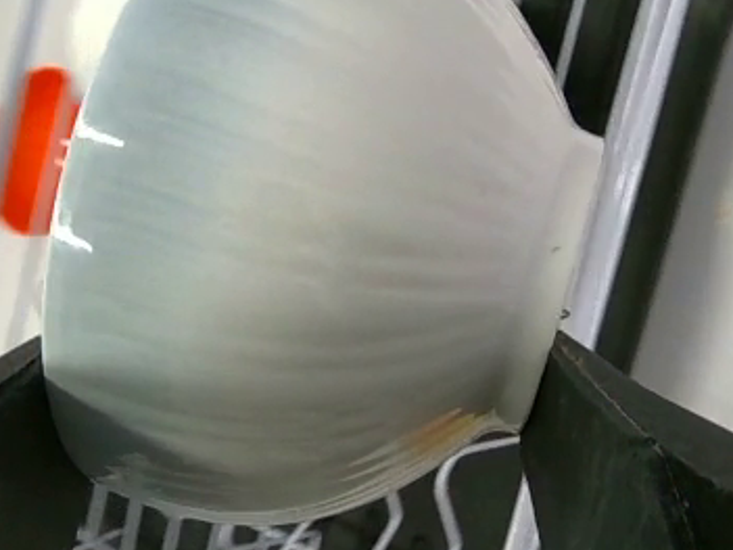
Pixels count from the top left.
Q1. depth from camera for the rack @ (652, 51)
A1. 0.281 m

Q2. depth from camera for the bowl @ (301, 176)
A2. 0.104 m

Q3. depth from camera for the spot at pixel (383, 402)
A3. 0.115 m

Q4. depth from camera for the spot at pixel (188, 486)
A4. 0.116 m

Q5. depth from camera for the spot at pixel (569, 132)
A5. 0.129 m

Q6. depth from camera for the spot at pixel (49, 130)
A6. 0.535 m

